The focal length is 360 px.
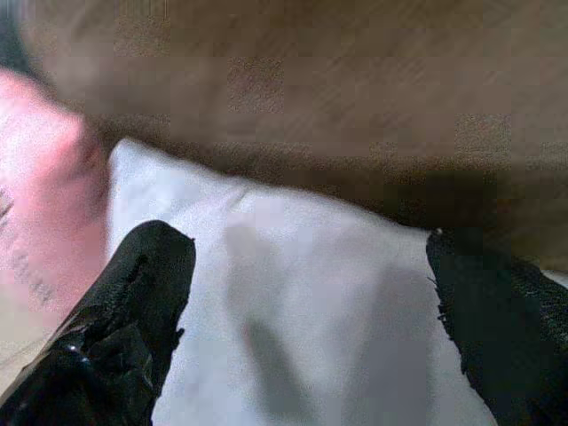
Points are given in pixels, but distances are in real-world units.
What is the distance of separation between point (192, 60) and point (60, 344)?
148 millimetres

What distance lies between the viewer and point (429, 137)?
0.133 m

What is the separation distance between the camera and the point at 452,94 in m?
0.126

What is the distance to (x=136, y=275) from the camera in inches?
2.71

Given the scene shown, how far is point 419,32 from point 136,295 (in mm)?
126

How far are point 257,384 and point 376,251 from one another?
6.4cm

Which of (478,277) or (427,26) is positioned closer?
(478,277)

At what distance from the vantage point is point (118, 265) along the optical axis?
0.071 metres

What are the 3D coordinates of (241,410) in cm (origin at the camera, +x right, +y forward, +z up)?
(-1.5, 12.7, -7.1)

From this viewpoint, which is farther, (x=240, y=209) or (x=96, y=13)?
(x=96, y=13)

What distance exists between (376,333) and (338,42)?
0.354 ft

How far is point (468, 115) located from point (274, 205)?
0.273 ft

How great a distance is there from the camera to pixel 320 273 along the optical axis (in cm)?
13.5

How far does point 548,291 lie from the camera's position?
0.219 feet

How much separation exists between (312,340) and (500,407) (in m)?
0.062

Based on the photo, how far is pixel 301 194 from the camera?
16.4cm

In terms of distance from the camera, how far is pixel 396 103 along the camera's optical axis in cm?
13.5

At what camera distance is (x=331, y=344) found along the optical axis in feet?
0.397

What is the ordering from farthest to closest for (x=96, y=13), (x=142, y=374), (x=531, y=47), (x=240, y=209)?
1. (x=96, y=13)
2. (x=240, y=209)
3. (x=531, y=47)
4. (x=142, y=374)

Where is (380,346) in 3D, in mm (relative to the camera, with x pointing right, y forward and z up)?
(31, 115, -44)

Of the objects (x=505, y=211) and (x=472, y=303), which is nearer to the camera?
(x=472, y=303)

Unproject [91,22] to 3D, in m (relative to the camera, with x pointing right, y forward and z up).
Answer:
(-0.114, 0.213, 0.111)

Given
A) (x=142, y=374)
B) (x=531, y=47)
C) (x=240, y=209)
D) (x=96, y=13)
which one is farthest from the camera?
(x=96, y=13)
